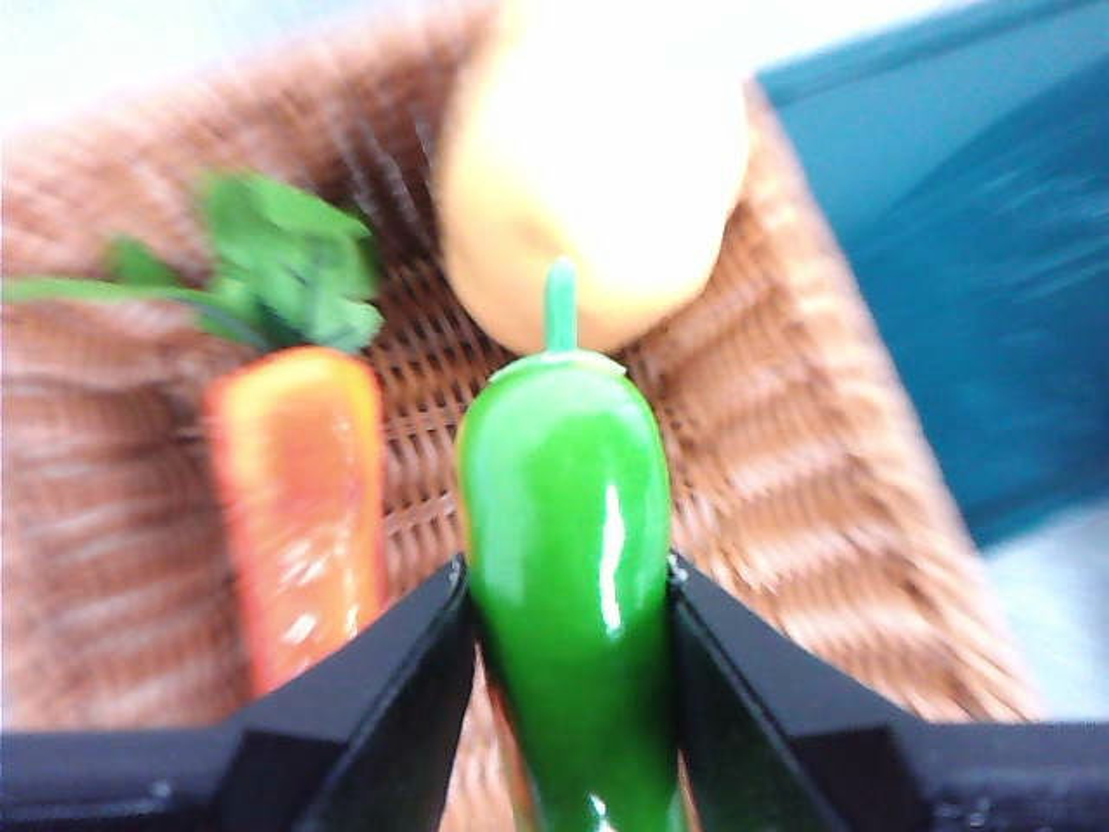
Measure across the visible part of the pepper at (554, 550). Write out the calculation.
Real span ~ 2.7 cm
Edge pixels: (469, 554), (669, 545)
Span in pixels = sqrt((669 - 469)**2 + (554 - 545)**2) = 200 px
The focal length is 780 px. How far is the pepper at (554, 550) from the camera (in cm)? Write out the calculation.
Distance = focal length * real span / span in pixels = 780 * 2.7 / 200 = 10.5 cm
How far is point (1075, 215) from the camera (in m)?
0.25
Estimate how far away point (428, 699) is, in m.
0.10
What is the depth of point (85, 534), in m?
0.18
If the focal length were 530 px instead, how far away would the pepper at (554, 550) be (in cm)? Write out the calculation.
Distance = focal length * real span / span in pixels = 530 * 2.7 / 200 = 7.2 cm
